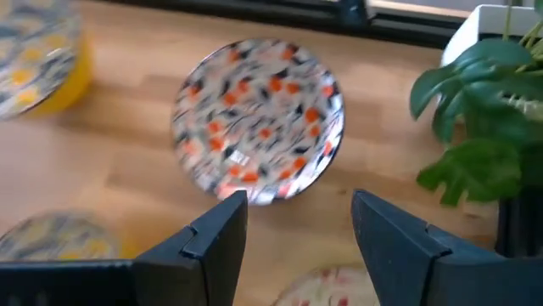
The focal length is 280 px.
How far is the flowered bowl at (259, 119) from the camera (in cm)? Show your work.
Physical span ≈ 12.2 cm
Edges: (197, 184), (316, 59)
Span in the image = √((316 − 197)² + (184 − 59)²) = 173 px
Depth = focal length × physical span ÷ span in the image = 280 × 12.2 ÷ 173 = 19.7 cm
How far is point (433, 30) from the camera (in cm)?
23.8
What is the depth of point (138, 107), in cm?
25.9
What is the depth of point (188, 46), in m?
0.27
